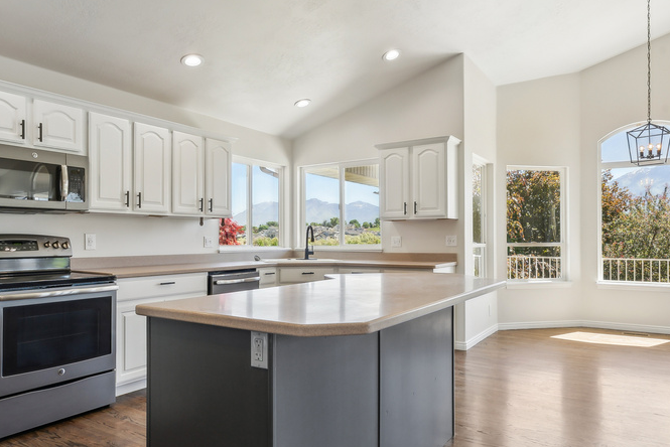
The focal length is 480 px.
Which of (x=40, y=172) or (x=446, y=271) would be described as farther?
(x=446, y=271)

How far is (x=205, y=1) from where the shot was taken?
3449 millimetres

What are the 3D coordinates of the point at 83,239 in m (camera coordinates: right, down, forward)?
(-1.99, 0.13, 3.78)

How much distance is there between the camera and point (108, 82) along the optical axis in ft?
13.3

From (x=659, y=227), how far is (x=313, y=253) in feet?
13.6

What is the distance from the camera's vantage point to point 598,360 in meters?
4.42

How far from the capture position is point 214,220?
4.99m

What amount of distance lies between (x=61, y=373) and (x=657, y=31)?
6661 millimetres

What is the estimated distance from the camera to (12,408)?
2660 mm

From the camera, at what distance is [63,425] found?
288cm

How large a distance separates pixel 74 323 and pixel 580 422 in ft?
10.6

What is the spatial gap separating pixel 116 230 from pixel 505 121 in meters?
4.72

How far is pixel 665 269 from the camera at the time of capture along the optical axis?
5764 millimetres

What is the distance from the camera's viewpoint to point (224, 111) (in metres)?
5.02

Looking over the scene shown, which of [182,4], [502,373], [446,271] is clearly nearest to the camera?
[182,4]

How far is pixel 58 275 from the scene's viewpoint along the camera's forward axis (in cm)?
313

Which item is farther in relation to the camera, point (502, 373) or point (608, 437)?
point (502, 373)

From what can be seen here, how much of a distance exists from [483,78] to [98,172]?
14.0 feet

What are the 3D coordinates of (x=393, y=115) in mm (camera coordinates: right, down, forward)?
(650, -1200, 5464)

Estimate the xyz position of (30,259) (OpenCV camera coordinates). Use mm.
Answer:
(-2076, 248, 3250)

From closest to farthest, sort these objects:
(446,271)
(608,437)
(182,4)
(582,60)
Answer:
(608,437)
(182,4)
(446,271)
(582,60)

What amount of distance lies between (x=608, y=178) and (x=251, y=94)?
445 centimetres

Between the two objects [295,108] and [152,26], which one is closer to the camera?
[152,26]
